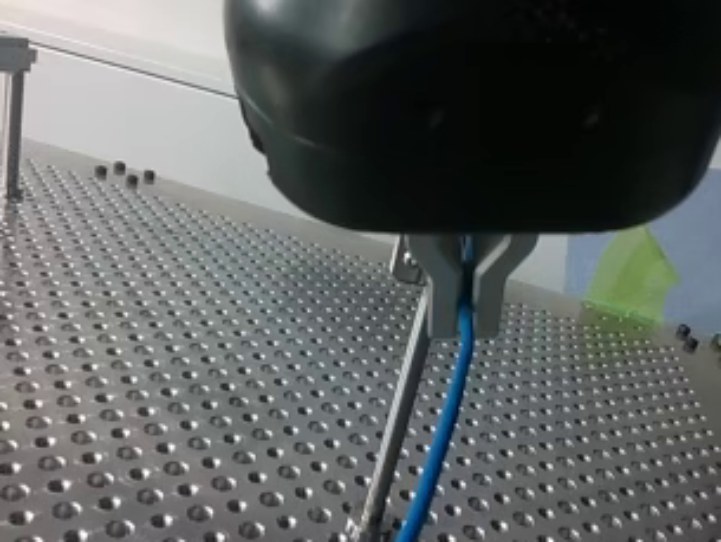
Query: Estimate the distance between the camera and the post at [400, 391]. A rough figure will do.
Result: approx. 0.25 metres
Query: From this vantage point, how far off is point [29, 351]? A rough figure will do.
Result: approx. 0.35 metres
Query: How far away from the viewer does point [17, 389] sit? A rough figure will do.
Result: approx. 0.32 metres
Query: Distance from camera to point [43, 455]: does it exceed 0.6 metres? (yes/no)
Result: no
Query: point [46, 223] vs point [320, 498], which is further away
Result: point [46, 223]
